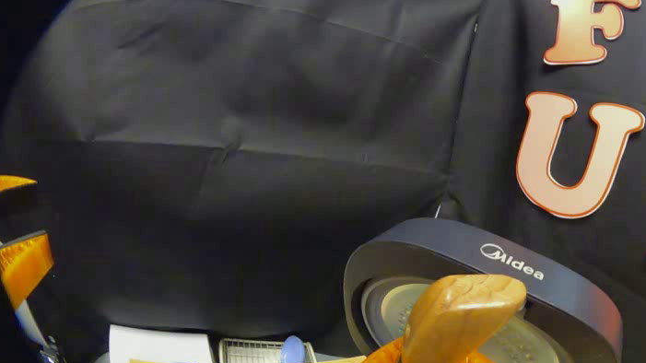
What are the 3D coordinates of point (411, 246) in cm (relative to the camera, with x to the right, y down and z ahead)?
(4.3, 3.7, 13.7)

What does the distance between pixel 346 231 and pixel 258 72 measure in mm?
651

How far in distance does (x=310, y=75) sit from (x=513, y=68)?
573 mm

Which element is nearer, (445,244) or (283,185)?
(445,244)

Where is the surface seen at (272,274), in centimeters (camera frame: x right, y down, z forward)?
(-19.5, 35.5, 98.5)

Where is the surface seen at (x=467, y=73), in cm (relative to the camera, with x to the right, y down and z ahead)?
(38.6, -36.6, 72.1)

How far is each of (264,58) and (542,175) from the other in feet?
2.700

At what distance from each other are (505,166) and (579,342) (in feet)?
2.104

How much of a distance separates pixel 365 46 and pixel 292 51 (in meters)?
0.234

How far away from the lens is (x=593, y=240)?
1.241 feet

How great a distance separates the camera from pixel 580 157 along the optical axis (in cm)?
42.9

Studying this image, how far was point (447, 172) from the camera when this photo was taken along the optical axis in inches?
32.43

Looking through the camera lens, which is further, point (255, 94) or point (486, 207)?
point (255, 94)

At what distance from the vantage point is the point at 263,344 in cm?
104.5

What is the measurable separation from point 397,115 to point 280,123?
0.378 meters

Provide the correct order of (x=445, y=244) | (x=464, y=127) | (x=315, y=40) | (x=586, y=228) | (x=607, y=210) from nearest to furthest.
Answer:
(x=445, y=244), (x=607, y=210), (x=586, y=228), (x=464, y=127), (x=315, y=40)

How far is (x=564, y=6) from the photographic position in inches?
16.92

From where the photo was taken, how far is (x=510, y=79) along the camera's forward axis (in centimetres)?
59.9

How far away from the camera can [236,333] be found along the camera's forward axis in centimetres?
97.6

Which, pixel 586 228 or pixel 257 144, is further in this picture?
pixel 257 144

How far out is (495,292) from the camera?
2.92 inches

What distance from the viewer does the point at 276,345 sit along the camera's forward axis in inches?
41.72

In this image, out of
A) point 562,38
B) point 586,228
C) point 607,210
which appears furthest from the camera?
point 562,38
